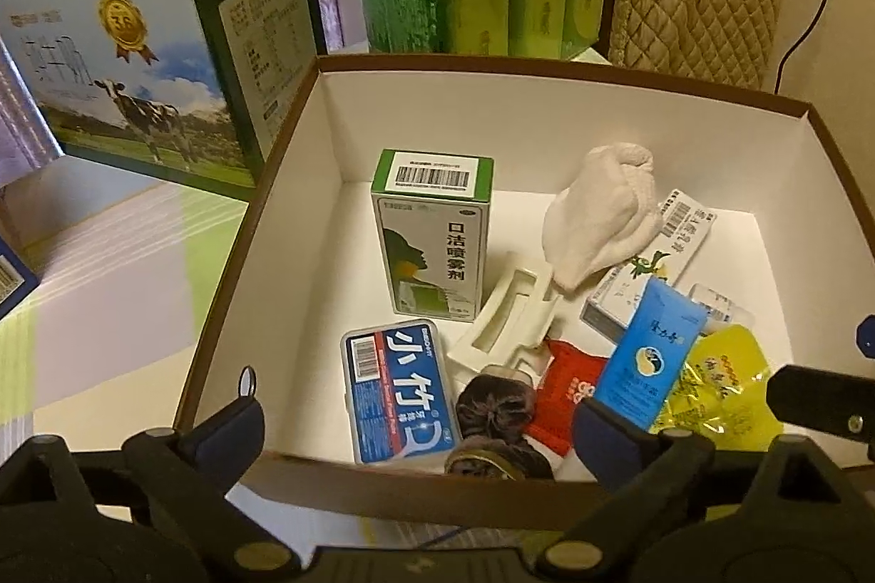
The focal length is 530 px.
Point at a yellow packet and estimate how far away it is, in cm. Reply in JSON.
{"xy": [719, 394], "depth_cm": 27.1}
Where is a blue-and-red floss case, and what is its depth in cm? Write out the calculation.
Location: (401, 394)
Edges: (344, 399), (446, 383)
Span in the image = √((446 - 344)² + (399 - 383)²) = 103 px
Physical span ≈ 5.4 cm
Distance = focal length · physical span / span in the image = 530 · 5.4 / 103 = 27.8 cm
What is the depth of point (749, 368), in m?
0.269
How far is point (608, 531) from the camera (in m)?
0.064
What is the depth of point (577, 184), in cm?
32.7
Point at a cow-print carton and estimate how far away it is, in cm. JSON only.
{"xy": [134, 59], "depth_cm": 30.6}
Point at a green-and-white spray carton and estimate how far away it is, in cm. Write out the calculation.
Location: (433, 237)
Edges: (377, 231), (487, 241)
Span in the image = √((487 - 377)² + (241 - 231)²) = 110 px
Physical span ≈ 5.5 cm
Distance = focal length · physical span / span in the image = 530 · 5.5 / 110 = 26.5 cm
